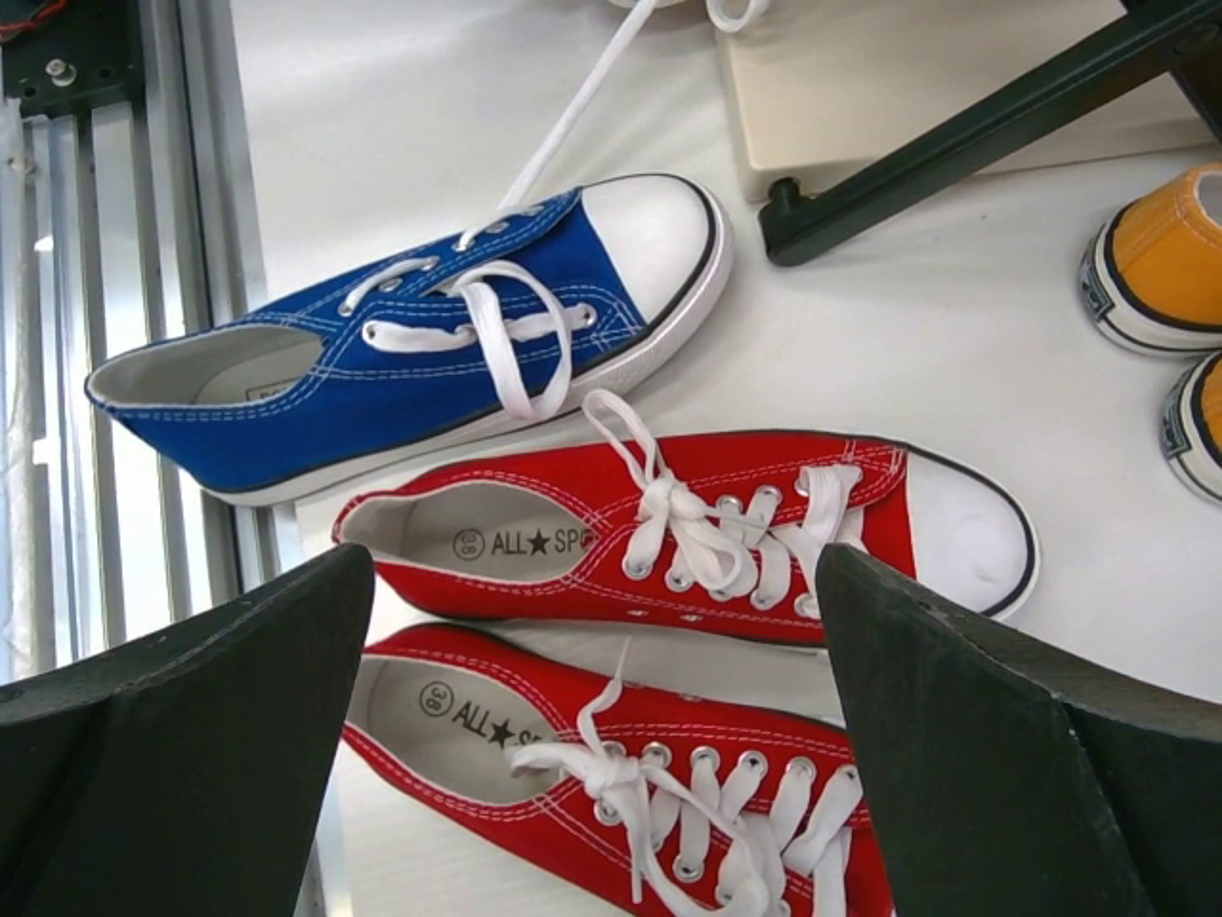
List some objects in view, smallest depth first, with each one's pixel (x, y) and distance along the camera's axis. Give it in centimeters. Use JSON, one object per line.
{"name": "red canvas sneaker", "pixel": [648, 801], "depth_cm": 23.7}
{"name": "red canvas sneaker", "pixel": [718, 533], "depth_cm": 23.9}
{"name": "blue canvas sneaker", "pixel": [505, 325], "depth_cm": 28.2}
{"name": "orange sneaker", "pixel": [1152, 276], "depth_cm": 28.8}
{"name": "orange sneaker", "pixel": [1192, 415], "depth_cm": 29.0}

